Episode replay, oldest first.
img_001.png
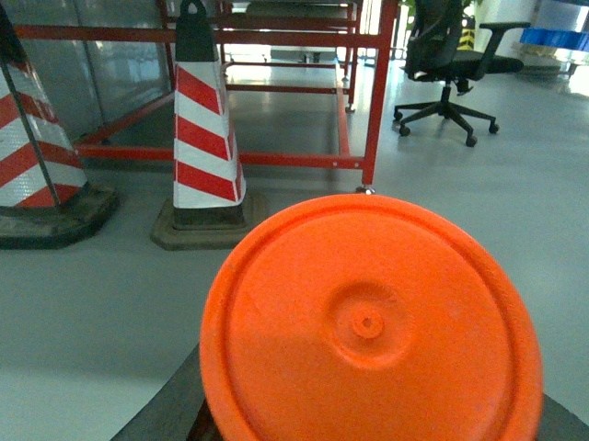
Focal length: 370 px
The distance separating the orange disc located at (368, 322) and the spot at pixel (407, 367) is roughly 0.010m.
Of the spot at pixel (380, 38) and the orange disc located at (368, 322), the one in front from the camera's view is the orange disc located at (368, 322).
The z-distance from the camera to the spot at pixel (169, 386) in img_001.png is 0.072m.
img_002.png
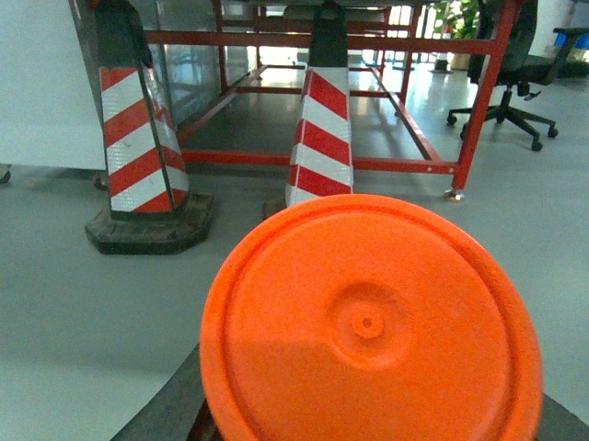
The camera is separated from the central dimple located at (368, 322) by 0.065m.
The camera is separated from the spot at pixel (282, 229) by 0.067m.
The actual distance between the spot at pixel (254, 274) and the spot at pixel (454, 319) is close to 0.035m.
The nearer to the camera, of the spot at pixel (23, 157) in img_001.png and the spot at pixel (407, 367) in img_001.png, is the spot at pixel (407, 367) in img_001.png.
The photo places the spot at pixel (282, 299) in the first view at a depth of 0.064m.
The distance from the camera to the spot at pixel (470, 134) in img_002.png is 1.324m.
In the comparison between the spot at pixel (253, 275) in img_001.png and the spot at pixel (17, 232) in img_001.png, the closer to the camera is the spot at pixel (253, 275) in img_001.png.
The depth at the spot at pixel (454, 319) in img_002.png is 0.064m.
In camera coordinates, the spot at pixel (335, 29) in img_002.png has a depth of 0.947m.
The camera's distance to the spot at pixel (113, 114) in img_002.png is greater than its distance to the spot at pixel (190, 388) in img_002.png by 0.926m.
